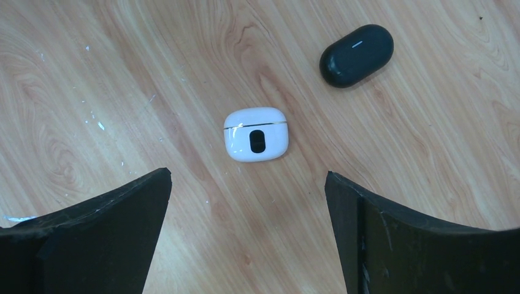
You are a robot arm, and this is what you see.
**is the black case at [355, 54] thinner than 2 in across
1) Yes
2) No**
1)

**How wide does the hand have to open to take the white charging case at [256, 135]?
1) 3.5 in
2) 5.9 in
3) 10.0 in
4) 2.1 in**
4)

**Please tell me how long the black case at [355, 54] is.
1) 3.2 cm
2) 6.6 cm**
2)

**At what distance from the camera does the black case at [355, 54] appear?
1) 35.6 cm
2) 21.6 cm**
2)

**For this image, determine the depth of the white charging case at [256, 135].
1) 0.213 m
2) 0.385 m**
1)

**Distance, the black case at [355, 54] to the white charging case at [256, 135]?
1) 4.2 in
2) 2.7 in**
1)

